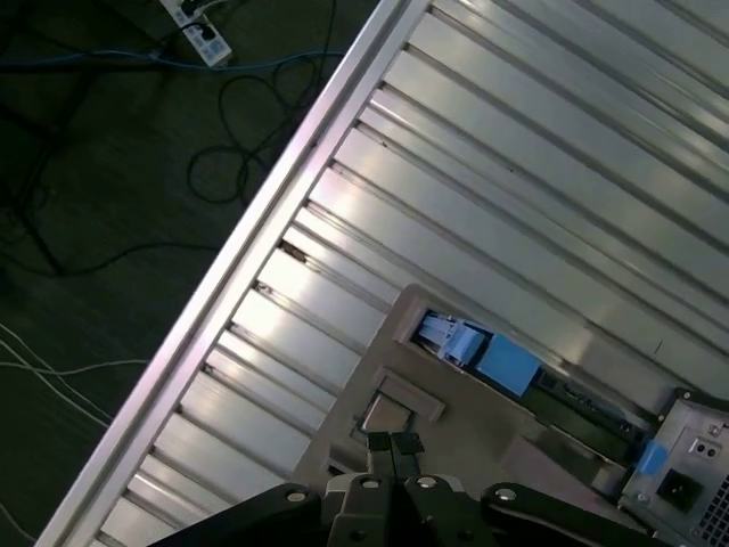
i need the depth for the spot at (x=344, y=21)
1245 mm.

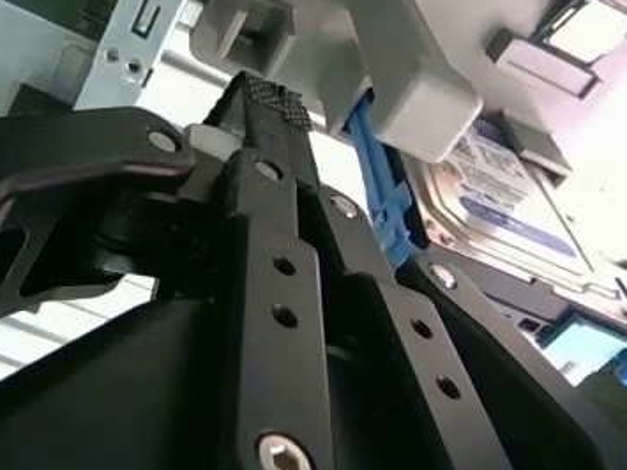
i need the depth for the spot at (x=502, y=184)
332 mm.

